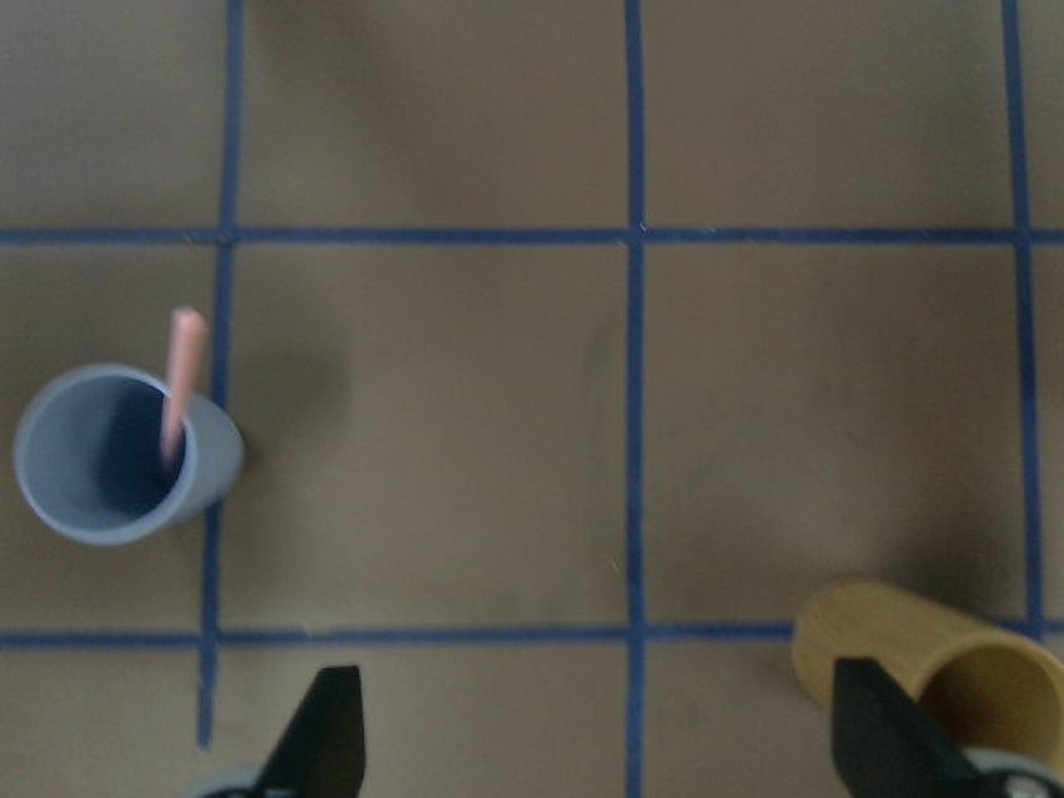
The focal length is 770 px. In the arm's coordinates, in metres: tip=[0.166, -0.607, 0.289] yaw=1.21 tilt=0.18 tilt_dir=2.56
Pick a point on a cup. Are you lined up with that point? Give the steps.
Cup: pixel (93, 481)
Where the gripper would land: (539, 529)
Offset right in the picture ≈ -0.229 m
Offset up in the picture ≈ 0.034 m
Picture right, in the arm's axes = (cos(yaw), sin(yaw)) = (cos(1.21), sin(1.21)) = (0.353, 0.936)
Picture up, in the arm's axes = (-sin(yaw), cos(yaw)) = (-0.936, 0.353)
Move = offset right × picture right + offset up × picture up = -0.229 × (0.353, 0.936) + 0.034 × (-0.936, 0.353) = (-0.113, -0.202) m
Target = tip + move = (0.166, -0.607) + (-0.113, -0.202) = (0.053, -0.809) m
Distance to move = √((-0.113)² + (-0.202)²) = 0.231 m
Lined up (within 0.02 m)? 0.231 ≥ 0.02, so no
